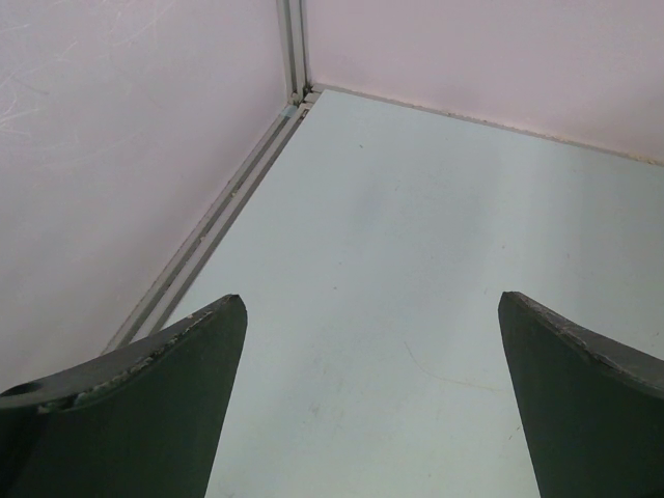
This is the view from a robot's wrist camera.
What's the camera depth reading for the spot at pixel (305,419)? Roughly is fine.
roughly 16 inches
Between the spot at pixel (2,202) and the spot at pixel (490,351), what's the distance? Roughly is fine.
roughly 17 inches
how far is it the spot at pixel (445,369) to the spot at pixel (54,164)
Roughly is fine.
roughly 15 inches
What distance is the spot at pixel (658,287) from the camera at? Roughly is fine.
roughly 18 inches
Please estimate how far the spot at pixel (658,287) lies from the spot at pixel (305,419). Roughly is fine.
roughly 16 inches
